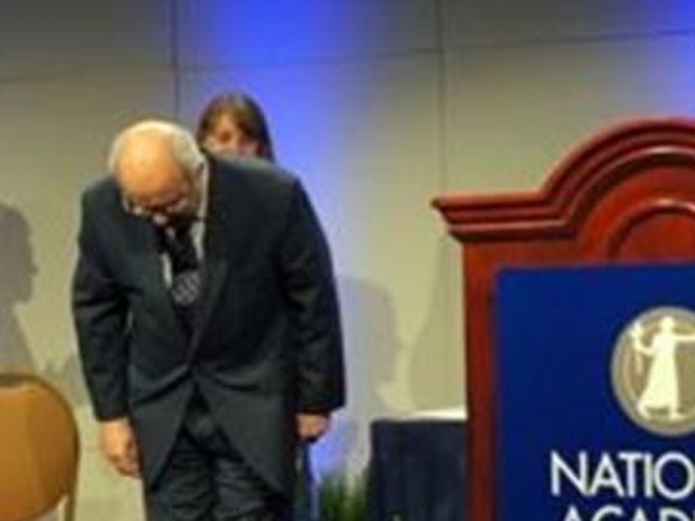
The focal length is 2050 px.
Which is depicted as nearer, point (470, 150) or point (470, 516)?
point (470, 516)

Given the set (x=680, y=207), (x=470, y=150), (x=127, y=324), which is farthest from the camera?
(x=470, y=150)

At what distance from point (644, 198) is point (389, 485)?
2.09 metres

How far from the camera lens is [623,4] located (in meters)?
5.75

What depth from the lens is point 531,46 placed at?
19.3 feet

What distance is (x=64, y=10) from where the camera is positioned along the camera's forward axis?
6.57 m

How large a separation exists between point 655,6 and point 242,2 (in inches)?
53.5

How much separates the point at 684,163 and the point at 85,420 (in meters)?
4.22

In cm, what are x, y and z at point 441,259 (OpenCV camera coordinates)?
(28, 0, 605)

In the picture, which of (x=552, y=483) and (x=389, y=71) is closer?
(x=552, y=483)

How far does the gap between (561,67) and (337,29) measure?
0.75 m

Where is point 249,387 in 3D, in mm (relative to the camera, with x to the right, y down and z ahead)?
(-196, 256, 4121)

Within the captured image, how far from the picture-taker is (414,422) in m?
4.49

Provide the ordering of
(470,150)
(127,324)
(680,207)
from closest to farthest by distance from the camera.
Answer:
(680,207) → (127,324) → (470,150)

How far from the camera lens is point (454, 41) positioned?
6007 mm

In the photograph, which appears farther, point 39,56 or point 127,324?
point 39,56

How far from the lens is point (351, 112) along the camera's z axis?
6.19m

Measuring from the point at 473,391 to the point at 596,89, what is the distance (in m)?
3.17

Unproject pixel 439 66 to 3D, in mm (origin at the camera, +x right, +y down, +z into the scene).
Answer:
(270, -572, 6038)

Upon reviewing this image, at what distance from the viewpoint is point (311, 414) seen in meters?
4.22

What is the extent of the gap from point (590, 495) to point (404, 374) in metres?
3.54

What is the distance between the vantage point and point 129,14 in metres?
6.49

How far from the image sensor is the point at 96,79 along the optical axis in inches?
256
